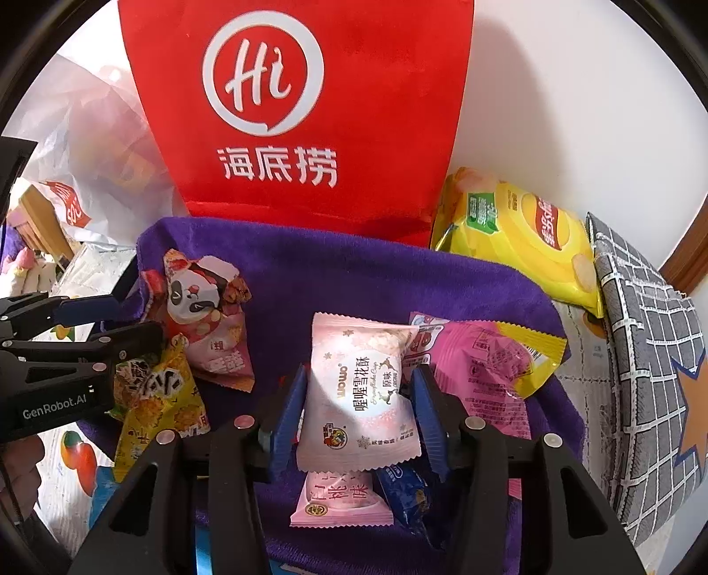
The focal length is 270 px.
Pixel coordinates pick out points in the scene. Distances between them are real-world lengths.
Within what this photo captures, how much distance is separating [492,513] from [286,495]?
13.1 centimetres

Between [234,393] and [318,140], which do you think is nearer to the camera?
[318,140]

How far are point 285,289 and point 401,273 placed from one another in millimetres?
89

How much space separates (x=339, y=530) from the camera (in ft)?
0.360

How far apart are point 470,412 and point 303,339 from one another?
12.0 centimetres

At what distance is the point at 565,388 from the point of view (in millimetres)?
161

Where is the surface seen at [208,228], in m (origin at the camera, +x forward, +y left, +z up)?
(0.207, 0.131, 0.063)

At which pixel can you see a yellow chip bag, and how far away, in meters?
(522,235), 0.190 meters

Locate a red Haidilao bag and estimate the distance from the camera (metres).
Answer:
(288, 111), 0.125 metres

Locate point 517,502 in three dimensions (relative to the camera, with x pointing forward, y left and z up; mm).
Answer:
(97, -85, -108)

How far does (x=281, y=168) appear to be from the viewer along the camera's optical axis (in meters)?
0.162

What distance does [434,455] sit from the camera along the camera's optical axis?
0.076 m

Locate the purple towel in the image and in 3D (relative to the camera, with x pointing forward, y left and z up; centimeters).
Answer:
(310, 274), at (21.1, 3.8, 2.0)

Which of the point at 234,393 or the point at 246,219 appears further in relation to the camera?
the point at 246,219

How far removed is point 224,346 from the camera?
0.506 feet

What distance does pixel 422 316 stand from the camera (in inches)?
6.77

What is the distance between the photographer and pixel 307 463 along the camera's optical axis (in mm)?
97

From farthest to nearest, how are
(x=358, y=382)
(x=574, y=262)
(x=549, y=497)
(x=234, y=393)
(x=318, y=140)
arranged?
(x=574, y=262), (x=234, y=393), (x=318, y=140), (x=358, y=382), (x=549, y=497)

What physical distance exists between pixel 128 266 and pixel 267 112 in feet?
0.626

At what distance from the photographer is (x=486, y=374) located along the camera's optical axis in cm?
11.0
